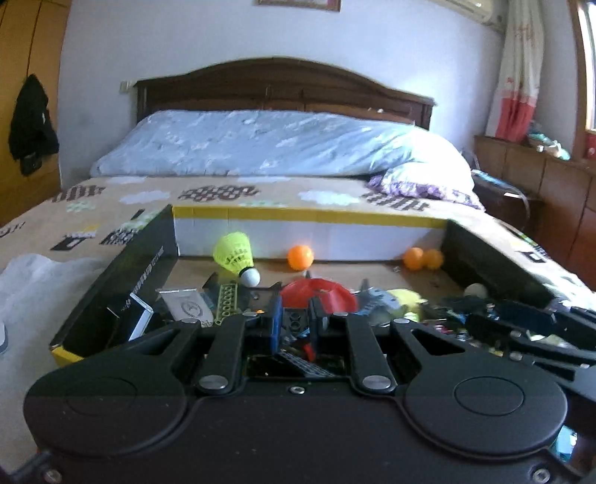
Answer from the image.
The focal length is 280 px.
Operator: How wide do my fingers need to spread to hold the orange translucent ball seen at <301, 256>? Give it in centimeters.
Robot: 4.2
Operator: Let me know the depth of the yellow-green shuttlecock seen at <232, 252>. Give it in centimeters.
Robot: 39.5
